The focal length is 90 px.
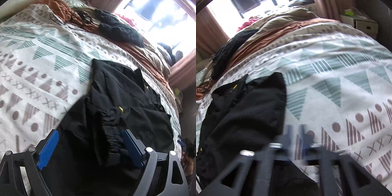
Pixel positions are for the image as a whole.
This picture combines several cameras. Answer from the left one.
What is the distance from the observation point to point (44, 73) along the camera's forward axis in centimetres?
20.5

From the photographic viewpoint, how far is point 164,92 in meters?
0.628

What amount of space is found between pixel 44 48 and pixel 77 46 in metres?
0.134

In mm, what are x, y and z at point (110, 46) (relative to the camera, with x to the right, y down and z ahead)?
(81, -316, 495)

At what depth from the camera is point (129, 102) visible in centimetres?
28.9

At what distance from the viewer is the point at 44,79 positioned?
7.71 inches

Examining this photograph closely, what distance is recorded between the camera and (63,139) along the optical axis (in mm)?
140

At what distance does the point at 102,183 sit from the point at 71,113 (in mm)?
158

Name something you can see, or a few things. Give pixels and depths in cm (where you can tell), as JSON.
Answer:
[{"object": "gathered cuff", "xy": [110, 132]}, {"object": "black jacket", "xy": [119, 96], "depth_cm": 27.3}, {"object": "dark knit", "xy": [119, 30], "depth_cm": 52.5}, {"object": "bed", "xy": [21, 84], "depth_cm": 15.5}]

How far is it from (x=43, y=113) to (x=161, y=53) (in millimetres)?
1844

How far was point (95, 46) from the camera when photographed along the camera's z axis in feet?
1.412

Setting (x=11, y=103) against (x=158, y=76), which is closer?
(x=11, y=103)

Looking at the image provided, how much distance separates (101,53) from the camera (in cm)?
41.5

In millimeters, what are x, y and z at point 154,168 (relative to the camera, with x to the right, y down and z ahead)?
(45, 51, 45)

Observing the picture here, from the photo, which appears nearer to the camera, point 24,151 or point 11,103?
point 24,151

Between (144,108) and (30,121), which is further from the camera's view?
(144,108)

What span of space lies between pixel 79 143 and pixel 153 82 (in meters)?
0.652

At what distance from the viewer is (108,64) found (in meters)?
0.348
